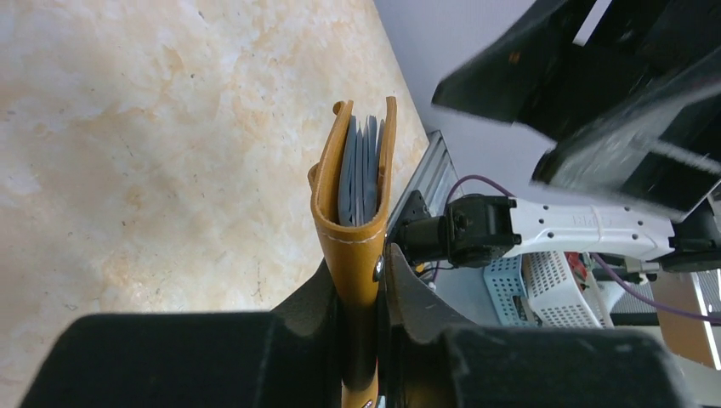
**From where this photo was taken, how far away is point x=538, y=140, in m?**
0.699 m

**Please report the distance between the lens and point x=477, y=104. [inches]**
7.0 in

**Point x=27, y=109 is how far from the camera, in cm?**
19.8 cm

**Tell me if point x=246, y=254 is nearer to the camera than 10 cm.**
no

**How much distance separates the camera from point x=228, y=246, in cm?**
29.2 cm

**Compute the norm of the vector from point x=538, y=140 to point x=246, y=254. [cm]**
60.4 cm

